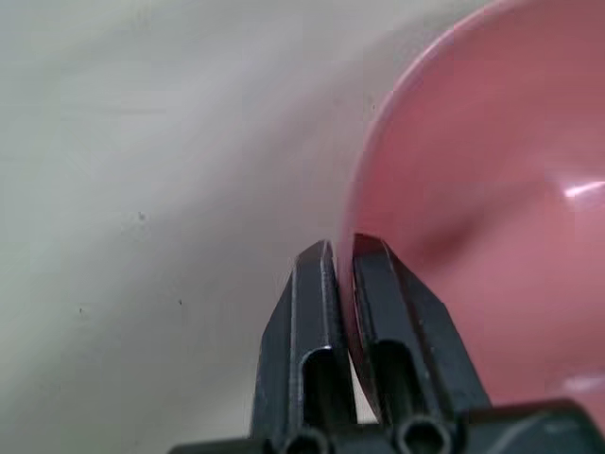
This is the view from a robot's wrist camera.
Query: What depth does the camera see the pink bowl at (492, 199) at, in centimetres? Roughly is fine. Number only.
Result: 12
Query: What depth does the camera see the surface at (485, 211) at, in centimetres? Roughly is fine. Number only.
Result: 12
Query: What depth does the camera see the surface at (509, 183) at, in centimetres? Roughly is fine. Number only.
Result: 12
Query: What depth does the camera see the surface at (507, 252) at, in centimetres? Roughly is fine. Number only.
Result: 12
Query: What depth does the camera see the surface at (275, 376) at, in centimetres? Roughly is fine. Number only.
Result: 6
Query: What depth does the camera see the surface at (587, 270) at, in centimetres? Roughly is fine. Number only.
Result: 12
